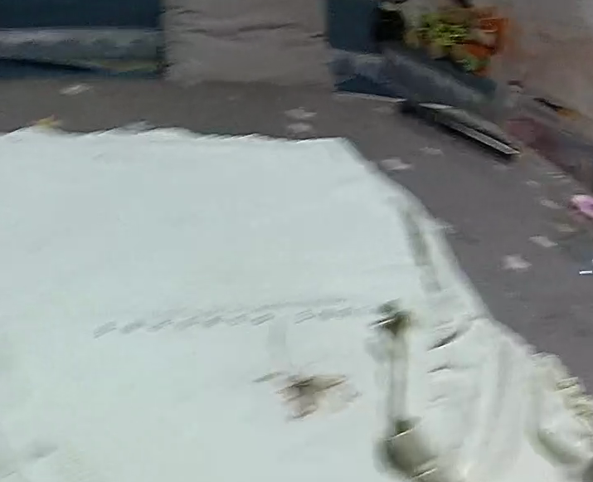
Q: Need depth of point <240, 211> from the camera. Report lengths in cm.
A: 41.3 centimeters
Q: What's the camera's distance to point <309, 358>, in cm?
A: 29.5 centimeters
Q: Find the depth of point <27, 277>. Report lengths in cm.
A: 29.1 centimeters
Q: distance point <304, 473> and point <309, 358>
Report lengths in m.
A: 0.075 meters
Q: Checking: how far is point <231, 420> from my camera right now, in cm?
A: 24.4 centimeters
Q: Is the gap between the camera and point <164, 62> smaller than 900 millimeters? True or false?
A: false
